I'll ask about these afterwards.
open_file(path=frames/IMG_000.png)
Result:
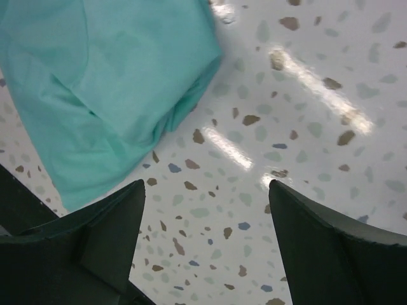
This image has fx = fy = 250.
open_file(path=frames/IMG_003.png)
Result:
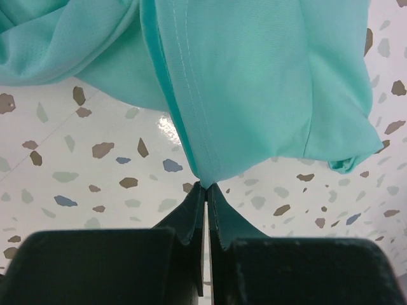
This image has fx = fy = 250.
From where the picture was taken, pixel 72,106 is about 183 millimeters away.
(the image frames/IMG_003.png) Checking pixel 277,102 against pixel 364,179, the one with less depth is pixel 277,102.
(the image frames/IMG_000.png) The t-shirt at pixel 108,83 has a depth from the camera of 302 millimeters.
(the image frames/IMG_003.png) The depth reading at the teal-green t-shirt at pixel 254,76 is 180 millimeters.
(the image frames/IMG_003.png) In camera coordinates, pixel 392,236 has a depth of 343 millimeters.
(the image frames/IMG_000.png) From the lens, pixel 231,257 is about 352 millimeters away.
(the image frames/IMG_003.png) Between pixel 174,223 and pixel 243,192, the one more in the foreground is pixel 174,223.
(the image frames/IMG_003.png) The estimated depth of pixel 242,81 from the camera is 181 millimeters.
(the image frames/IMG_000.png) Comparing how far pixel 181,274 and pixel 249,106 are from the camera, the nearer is pixel 249,106.
